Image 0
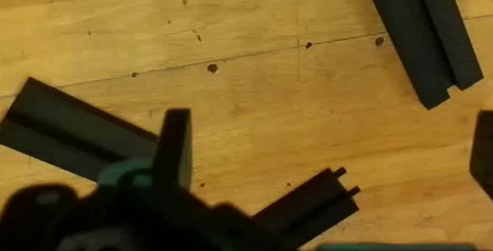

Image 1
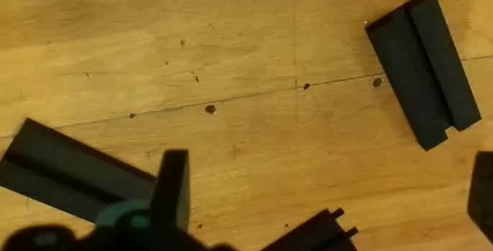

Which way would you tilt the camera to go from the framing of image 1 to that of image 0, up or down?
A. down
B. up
A.
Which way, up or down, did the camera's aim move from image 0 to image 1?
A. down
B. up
B.
